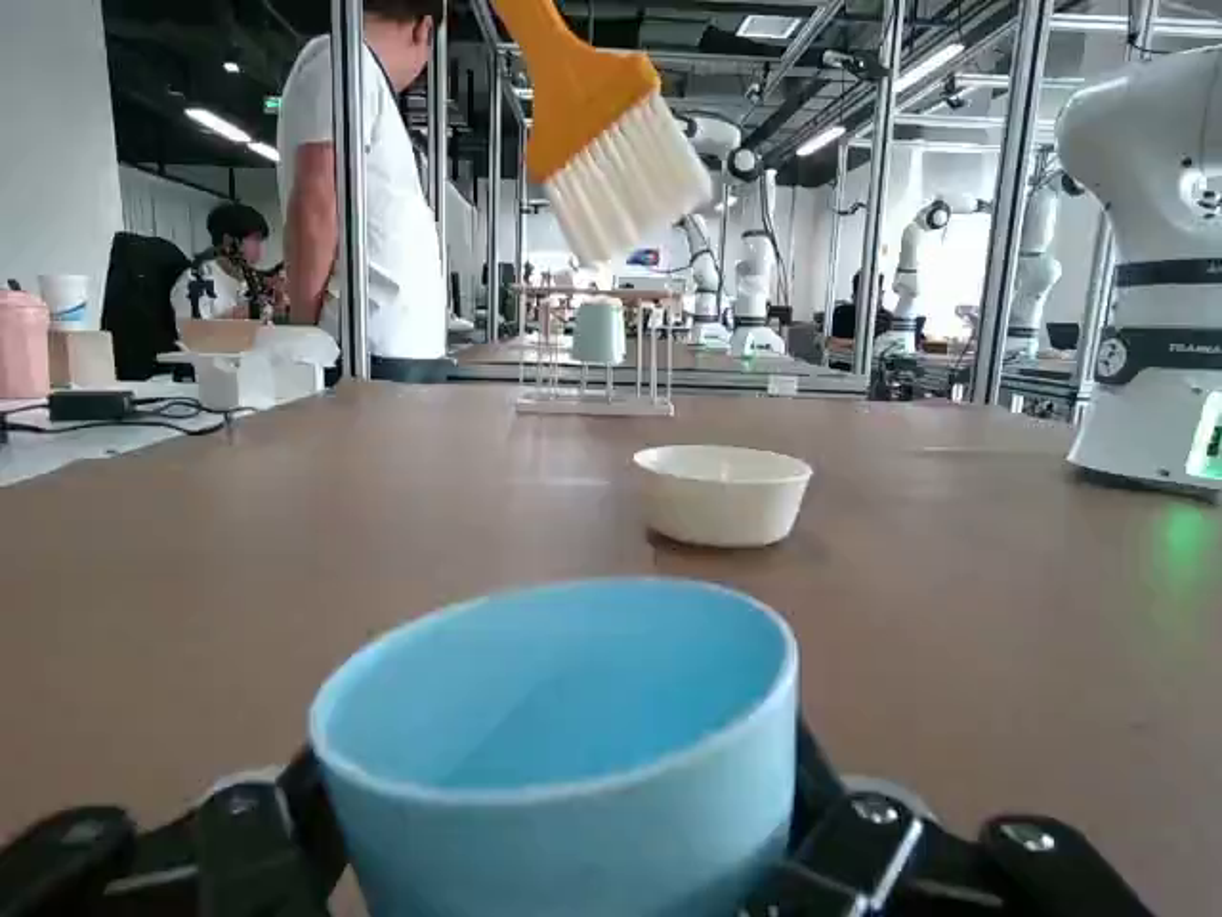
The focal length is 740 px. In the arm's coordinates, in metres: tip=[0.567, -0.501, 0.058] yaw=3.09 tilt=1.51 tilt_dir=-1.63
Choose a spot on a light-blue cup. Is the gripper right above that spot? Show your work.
Light-blue cup: pixel (564, 736)
Going straight down, the gripper lands at: (575, 709)
Error right in the picture ≈ -0.002 m
Error up in the picture ≈ -0.007 m
Picture right, in the arm's axes = (cos(yaw), sin(yaw)) = (cos(3.09), sin(3.09)) = (-0.999, 0.052)
Picture up, in the arm's axes = (-sin(yaw), cos(yaw)) = (-0.052, -0.999)
Move = error right × picture right + error up × picture up = -0.002 × (-0.999, 0.052) + (-0.007) × (-0.052, -0.999) = (0.002, 0.007) m
New position = tip + move = (0.567, -0.501) + (0.002, 0.007) = (0.569, -0.494) m
Distance to move = √(0.002² + 0.007²) = 0.007 m
Lined up (within 0.02 m)? 0.007 < 0.02, so yes
